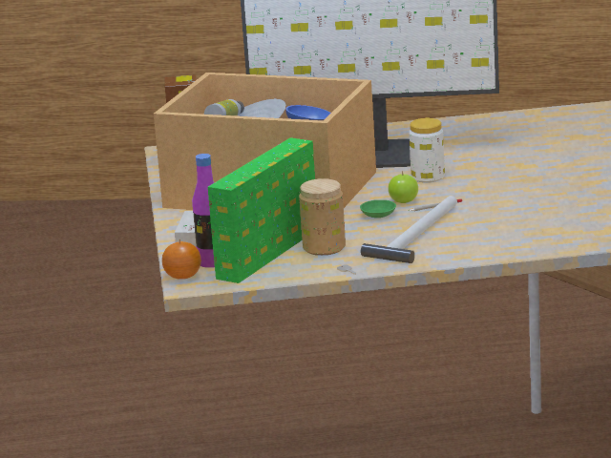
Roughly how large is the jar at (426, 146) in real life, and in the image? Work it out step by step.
True size ≈ 14.2 cm
Endpoints: (425, 118), (428, 182)
Size in pixels = √((428 - 425)² + (182 - 118)²) = 64 px
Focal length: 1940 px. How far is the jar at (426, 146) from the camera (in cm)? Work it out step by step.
Depth = focal length · true size / size in pixels = 1940 · 14.2 / 64 = 430.4 cm
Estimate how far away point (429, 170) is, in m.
4.307
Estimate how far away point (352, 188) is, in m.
4.257
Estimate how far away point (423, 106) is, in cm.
677.5
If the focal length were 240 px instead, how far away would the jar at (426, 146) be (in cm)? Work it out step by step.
Depth = focal length · true size / size in pixels = 240 · 14.2 / 64 = 53.2 cm
